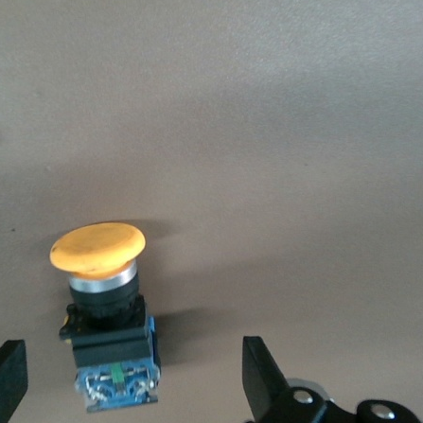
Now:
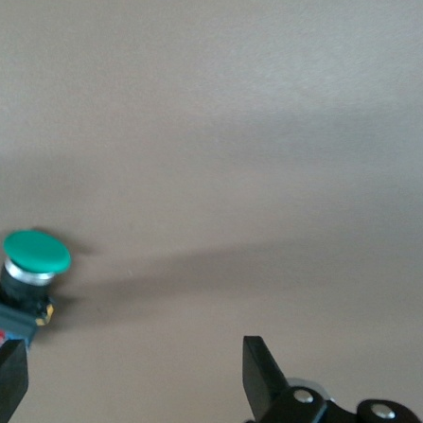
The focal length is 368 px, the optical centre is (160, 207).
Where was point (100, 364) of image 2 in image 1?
[29, 310]
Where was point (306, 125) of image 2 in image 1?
out of view
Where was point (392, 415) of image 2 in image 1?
on the gripper
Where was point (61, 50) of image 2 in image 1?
out of view
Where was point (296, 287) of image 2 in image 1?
[304, 171]
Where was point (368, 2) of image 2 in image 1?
out of view
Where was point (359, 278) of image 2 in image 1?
[399, 150]
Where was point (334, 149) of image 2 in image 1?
out of view
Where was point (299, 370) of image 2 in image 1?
[321, 299]
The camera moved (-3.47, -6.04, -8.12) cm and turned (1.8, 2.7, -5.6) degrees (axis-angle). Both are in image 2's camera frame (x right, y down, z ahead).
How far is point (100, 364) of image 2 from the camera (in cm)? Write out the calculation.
Same point in image 1: (29, 310)
Lens distortion: small
With the camera's turn undone = (29, 310) rotated by (-1.8, -2.7, 5.6) degrees = (-2, 310)
Parallax in x = -2 - 100 = -102 px
Pixels from centre = -2 - 160 = -162 px
Depth = (focal length * move right - pixels from centre * move ahead) / parallax = (368 * (-3.47) - (-162) * (-8.12)) / (-102) = (-1276.96 - 1315.44) / (-102) = -2592.4 / (-102) = 25.4 cm
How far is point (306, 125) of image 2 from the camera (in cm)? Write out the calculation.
Same point in image 1: out of view, so can't triangulate
Estimated depth ≈ 22.8 cm
